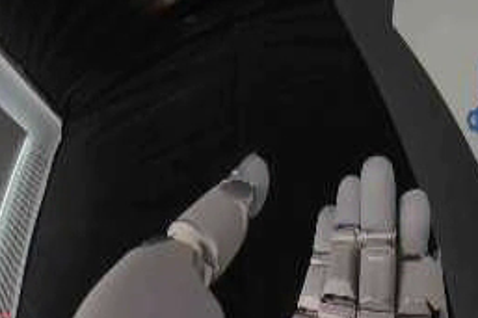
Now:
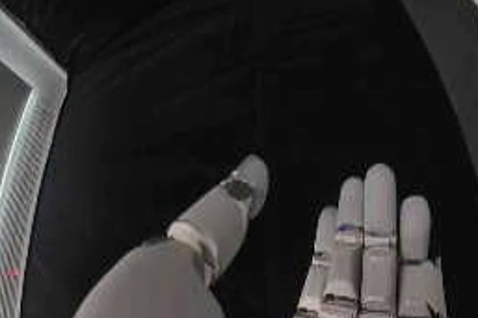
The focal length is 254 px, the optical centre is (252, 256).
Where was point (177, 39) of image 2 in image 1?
[171, 97]
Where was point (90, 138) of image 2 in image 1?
[83, 188]
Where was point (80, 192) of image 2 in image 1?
[73, 243]
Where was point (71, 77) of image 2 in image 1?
[66, 125]
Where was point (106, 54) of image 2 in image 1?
[102, 102]
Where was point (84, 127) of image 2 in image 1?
[78, 176]
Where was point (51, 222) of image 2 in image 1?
[43, 267]
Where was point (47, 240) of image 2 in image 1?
[39, 285]
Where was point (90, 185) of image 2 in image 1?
[82, 237]
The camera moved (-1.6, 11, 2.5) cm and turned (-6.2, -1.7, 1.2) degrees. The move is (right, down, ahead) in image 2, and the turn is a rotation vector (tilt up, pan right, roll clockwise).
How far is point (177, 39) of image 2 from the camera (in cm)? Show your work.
Match in image 1: (171, 97)
Lens distortion: too large to triangulate
Depth by eye ≈ 105.3 cm
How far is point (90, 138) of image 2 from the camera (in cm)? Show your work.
Match in image 1: (83, 188)
Lens distortion: too large to triangulate
Depth by eye ≈ 118.2 cm
